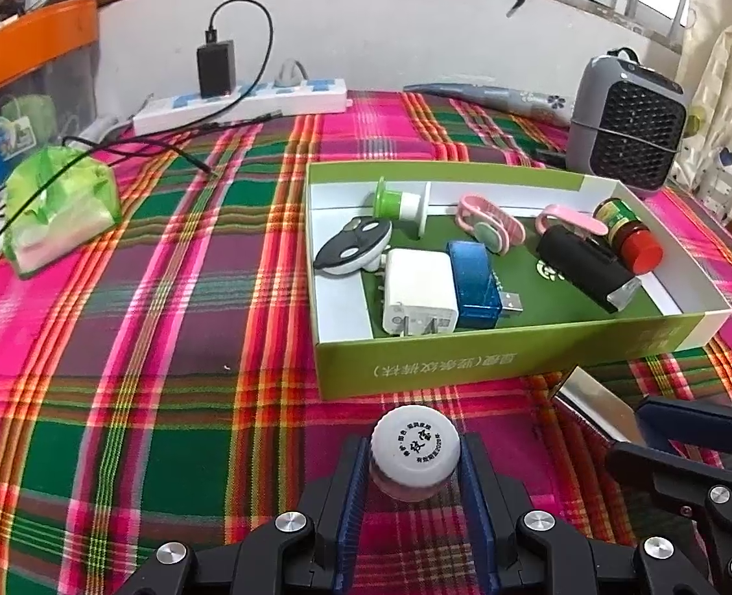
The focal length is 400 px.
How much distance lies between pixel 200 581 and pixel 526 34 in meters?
0.771

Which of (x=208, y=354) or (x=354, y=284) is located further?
(x=354, y=284)

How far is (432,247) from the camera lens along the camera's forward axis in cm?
23.1

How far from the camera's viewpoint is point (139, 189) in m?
0.291

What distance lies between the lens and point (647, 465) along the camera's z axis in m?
0.101

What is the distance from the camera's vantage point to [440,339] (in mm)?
139

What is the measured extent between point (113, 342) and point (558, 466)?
218 millimetres

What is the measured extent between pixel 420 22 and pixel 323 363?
0.613m

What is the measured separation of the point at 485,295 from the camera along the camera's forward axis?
0.603 feet

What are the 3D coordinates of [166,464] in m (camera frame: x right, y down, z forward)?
(-0.081, 0.063, 0.134)

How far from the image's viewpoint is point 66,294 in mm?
203

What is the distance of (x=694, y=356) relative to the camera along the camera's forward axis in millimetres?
180

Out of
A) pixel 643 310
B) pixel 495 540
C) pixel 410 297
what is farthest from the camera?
pixel 643 310

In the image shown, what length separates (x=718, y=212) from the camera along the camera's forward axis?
0.712 meters

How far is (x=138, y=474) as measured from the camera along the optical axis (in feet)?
0.425

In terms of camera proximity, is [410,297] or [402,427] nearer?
[402,427]

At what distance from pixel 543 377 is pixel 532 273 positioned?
76 millimetres

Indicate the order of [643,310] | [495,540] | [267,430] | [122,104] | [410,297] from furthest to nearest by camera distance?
[122,104] > [643,310] > [410,297] > [267,430] > [495,540]

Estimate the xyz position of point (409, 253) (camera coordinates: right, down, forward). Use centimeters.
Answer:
(2.1, -2.1, 19.3)

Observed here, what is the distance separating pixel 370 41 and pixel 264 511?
0.639 metres

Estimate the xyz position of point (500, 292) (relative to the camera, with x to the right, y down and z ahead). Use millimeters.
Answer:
(66, -3, 190)

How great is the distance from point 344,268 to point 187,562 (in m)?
0.150
